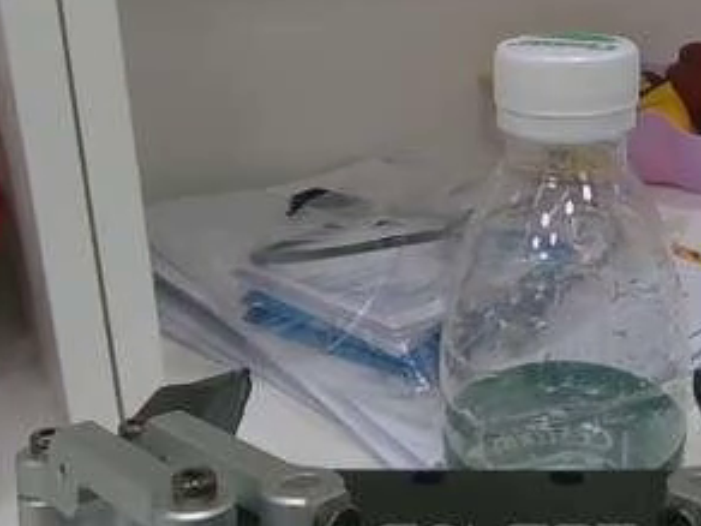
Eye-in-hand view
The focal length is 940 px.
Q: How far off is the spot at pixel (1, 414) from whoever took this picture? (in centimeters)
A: 41.9 centimeters
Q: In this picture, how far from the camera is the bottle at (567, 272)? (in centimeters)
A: 20.6 centimeters
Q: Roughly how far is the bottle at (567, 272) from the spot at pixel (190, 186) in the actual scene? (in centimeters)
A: 44.3 centimeters
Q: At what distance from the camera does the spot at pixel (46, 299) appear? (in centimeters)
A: 36.5 centimeters
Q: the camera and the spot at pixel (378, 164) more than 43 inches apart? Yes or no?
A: no
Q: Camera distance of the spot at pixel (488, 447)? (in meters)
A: 0.219 meters
